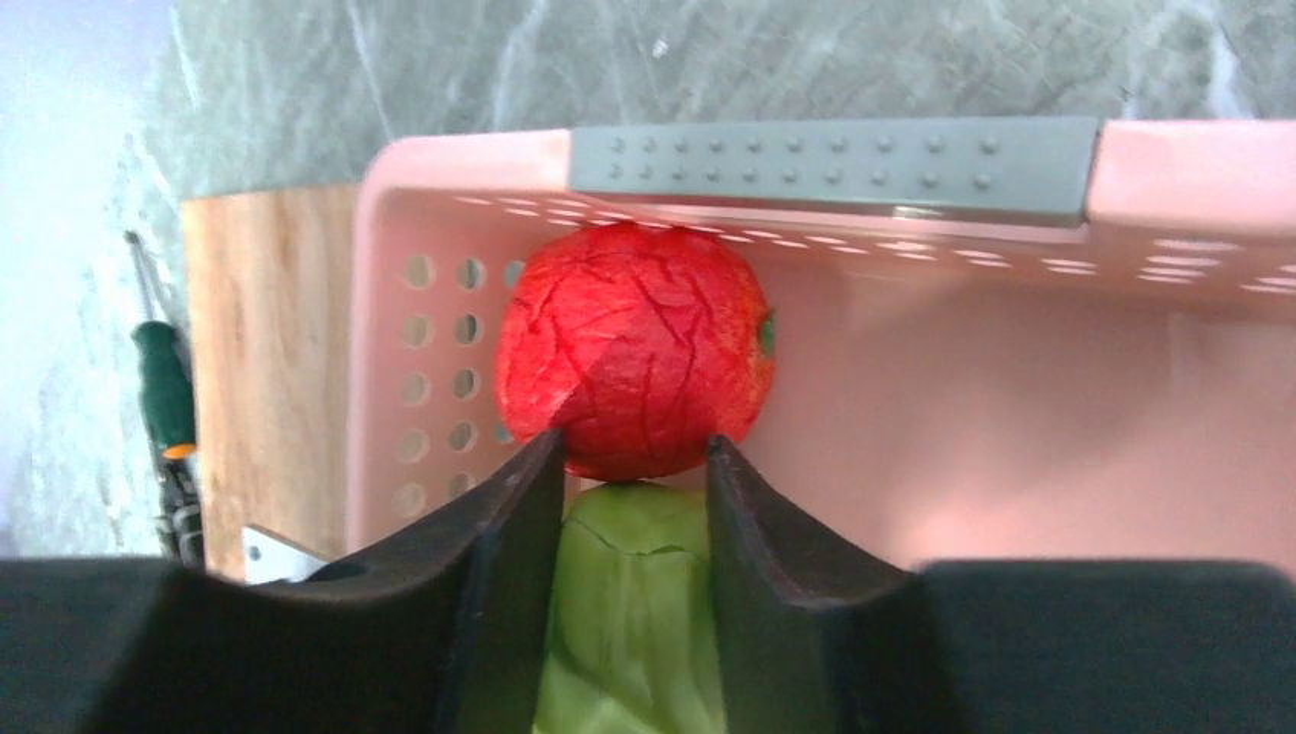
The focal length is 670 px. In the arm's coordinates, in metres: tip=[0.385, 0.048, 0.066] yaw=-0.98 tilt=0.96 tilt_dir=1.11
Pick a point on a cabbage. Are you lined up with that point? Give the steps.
Cabbage: at (631, 658)
Spot straight below the gripper: (634, 447)
Gap right in the image ≈ 0.023 m
Gap up in the image ≈ -0.029 m
Image right, in the arm's axes = (cos(yaw), sin(yaw)) = (cos(-0.98), sin(-0.98)) = (0.557, -0.830)
Image up, in the arm's axes = (-sin(yaw), cos(yaw)) = (0.830, 0.557)
Move = gap right × image right + gap up × image up = 0.023 × (0.557, -0.830) + (-0.029) × (0.830, 0.557) = (-0.011, -0.035) m
Target = tip + move = (0.385, 0.048) + (-0.011, -0.035) = (0.374, 0.013) m
Length of the move = √((-0.011)² + (-0.035)²) = 0.037 m
Lined up (within 0.02 m)? 0.037 ≥ 0.02, so no
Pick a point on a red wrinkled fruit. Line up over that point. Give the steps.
Red wrinkled fruit: at (636, 340)
Spot straight below the gripper: (634, 447)
Gap right in the image ≈ 0.008 m
Gap up in the image ≈ 0.025 m
Image right, in the arm's axes = (cos(yaw), sin(yaw)) = (cos(-0.98), sin(-0.98)) = (0.557, -0.830)
Image up, in the arm's axes = (-sin(yaw), cos(yaw)) = (0.830, 0.557)
Move = gap right × image right + gap up × image up = 0.008 × (0.557, -0.830) + 0.025 × (0.830, 0.557) = (0.025, 0.007) m
Target = tip + move = (0.385, 0.048) + (0.025, 0.007) = (0.410, 0.055) m
Length of the move = √(0.025² + 0.007²) = 0.026 m
Already lined up (within 0.02 m)? 0.026 ≥ 0.02, so no
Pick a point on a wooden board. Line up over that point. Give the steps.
Wooden board: at (268, 237)
Spot straight below the gripper: (634, 447)
Gap right in the image ≈ -0.244 m
Gap up in the image ≈ 0.065 m
Image right, in the arm's axes = (cos(yaw), sin(yaw)) = (cos(-0.98), sin(-0.98)) = (0.557, -0.830)
Image up, in the arm's axes = (-sin(yaw), cos(yaw)) = (0.830, 0.557)
Move = gap right × image right + gap up × image up = -0.244 × (0.557, -0.830) + 0.065 × (0.830, 0.557) = (-0.082, 0.239) m
Target = tip + move = (0.385, 0.048) + (-0.082, 0.239) = (0.303, 0.287) m
Length of the move = √((-0.082)² + 0.239²) = 0.253 m
Already lined up (within 0.02 m)? 0.253 ≥ 0.02, so no
